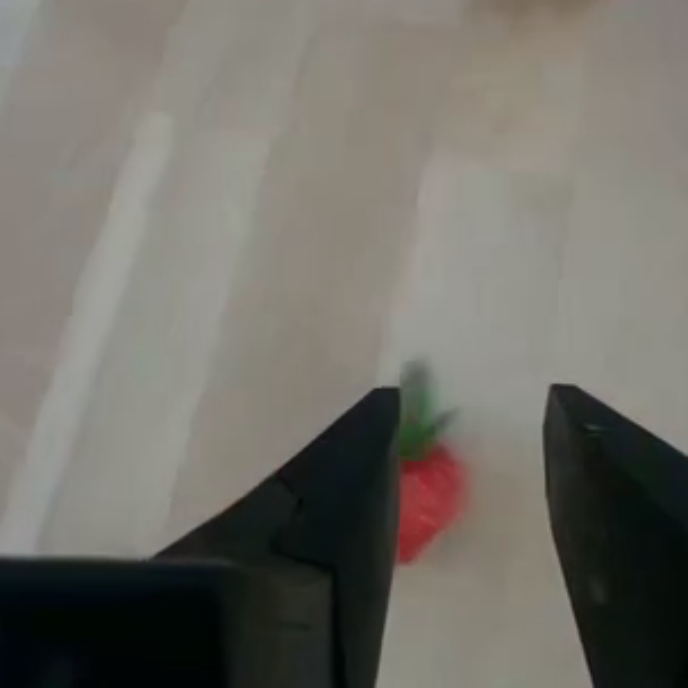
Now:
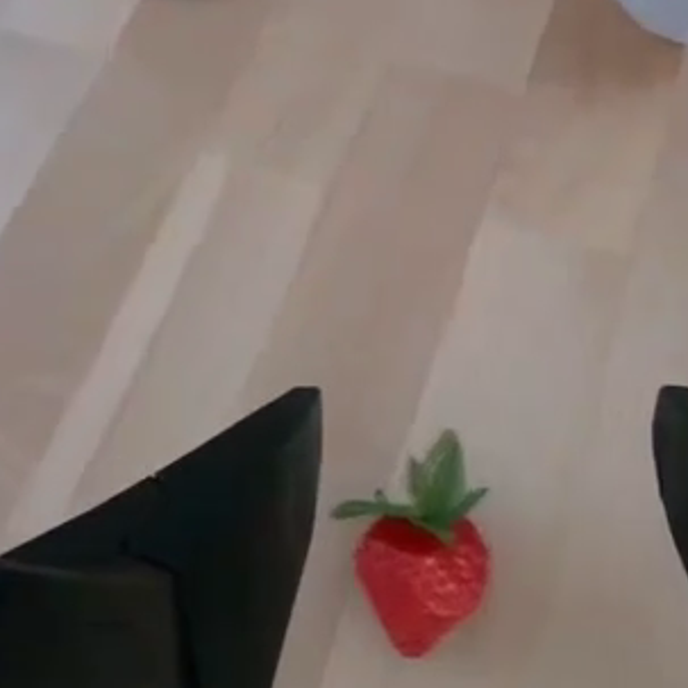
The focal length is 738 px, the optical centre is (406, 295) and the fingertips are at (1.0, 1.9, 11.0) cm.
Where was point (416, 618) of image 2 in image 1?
[408, 530]
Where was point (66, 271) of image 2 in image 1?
[26, 245]
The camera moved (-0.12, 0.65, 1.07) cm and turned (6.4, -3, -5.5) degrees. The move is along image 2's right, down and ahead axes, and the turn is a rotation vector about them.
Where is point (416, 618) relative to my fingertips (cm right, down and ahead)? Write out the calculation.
Same point in image 1: (408, 530)
Lens distortion: small
Without the rotation = (408, 530) rotated by (-6.4, 3, 5.5) degrees = (420, 626)
Shift in y = 626 - 618 = 8 px, too small to triangulate
Estimated depth ≈ 17.1 cm
Right of the camera = (x - centre x) × depth / focal length = (416 - 406) × 17.1 / 738 = 0.2 cm
Down from the camera = (y - centre y) × depth / focal length = (618 - 295) × 17.1 / 738 = 7.5 cm
From the fingertips = (right, down, depth) - fingertips = (0.2, 7.5, 17.1) - (1.0, 1.9, 11.0) = (-0.8, 5.6, 6.1) cm
Between the fingers? no
